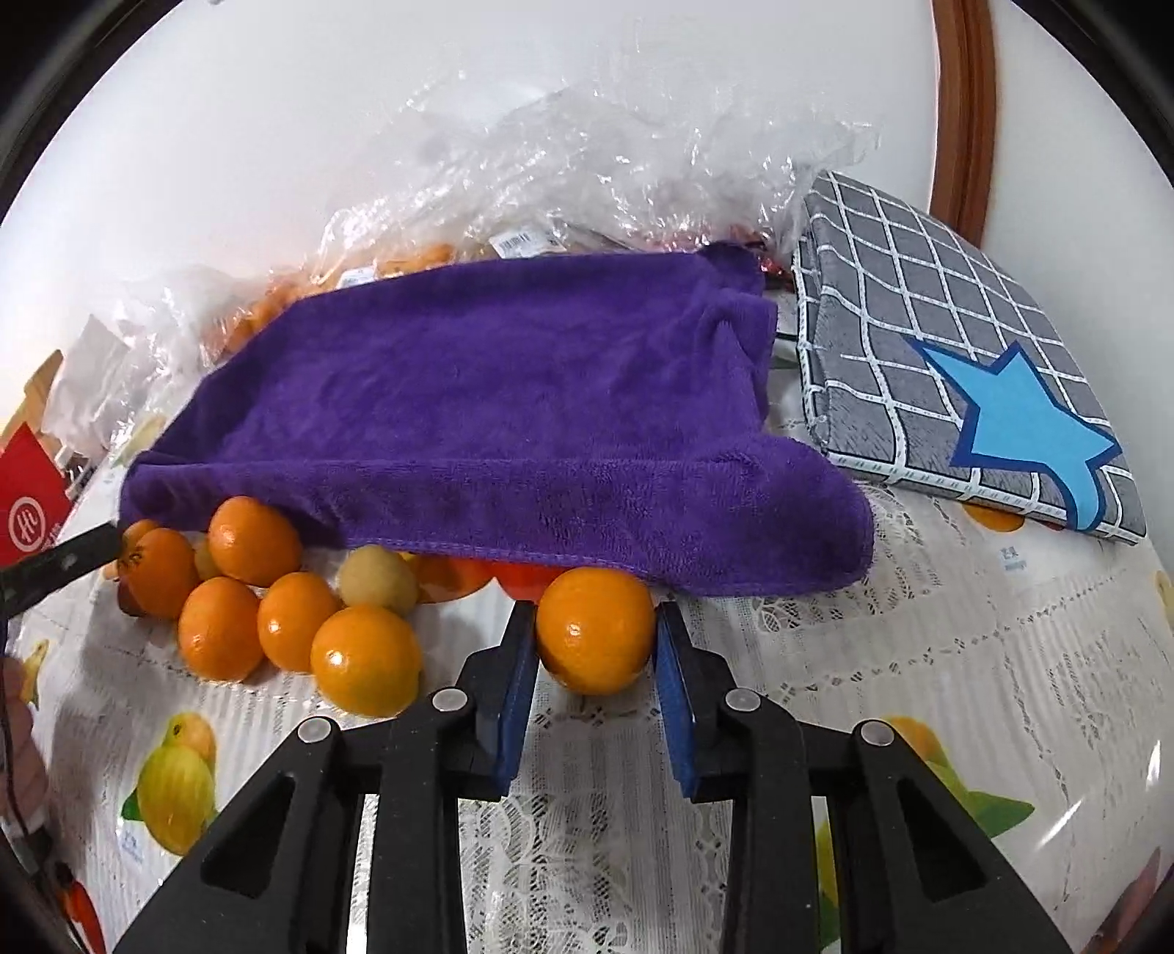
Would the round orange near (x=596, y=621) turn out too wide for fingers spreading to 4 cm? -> No.
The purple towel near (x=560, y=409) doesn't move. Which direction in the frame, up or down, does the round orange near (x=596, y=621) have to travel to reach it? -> Up.
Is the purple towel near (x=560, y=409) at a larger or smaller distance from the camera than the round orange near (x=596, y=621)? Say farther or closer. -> Farther.
